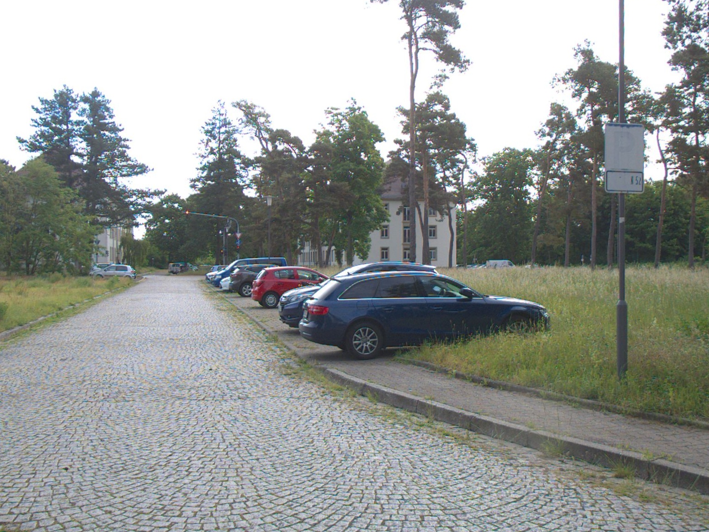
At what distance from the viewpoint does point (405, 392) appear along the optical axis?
9.01m

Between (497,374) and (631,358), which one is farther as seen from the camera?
(497,374)

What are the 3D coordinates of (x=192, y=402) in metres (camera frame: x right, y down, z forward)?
(-1.92, 1.54, 8.69)

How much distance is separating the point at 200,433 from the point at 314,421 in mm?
1203

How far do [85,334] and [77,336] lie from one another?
592 millimetres

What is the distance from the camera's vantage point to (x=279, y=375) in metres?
11.2

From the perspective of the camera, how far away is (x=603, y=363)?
8878mm

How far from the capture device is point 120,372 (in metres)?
11.2

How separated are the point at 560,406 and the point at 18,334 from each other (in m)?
14.5

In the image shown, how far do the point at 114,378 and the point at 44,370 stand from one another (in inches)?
65.0

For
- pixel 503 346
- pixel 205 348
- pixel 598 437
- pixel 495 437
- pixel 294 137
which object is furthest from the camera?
pixel 294 137

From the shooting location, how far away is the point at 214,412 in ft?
26.2

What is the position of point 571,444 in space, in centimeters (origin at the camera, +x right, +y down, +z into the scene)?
(190, 150, 654)

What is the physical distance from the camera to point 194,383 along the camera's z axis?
10017mm

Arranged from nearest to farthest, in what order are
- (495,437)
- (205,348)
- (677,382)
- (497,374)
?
(495,437), (677,382), (497,374), (205,348)

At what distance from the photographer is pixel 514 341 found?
10.9 m

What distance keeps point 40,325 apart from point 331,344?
1172cm

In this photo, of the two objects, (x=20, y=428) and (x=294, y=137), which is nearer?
(x=20, y=428)

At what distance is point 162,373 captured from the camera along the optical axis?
11.0 meters

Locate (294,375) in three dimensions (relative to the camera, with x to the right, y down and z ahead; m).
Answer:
(-0.92, 1.59, 11.28)

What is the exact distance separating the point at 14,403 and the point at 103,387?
4.02 ft

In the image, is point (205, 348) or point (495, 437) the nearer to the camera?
point (495, 437)

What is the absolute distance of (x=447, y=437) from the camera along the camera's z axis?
7.04 m
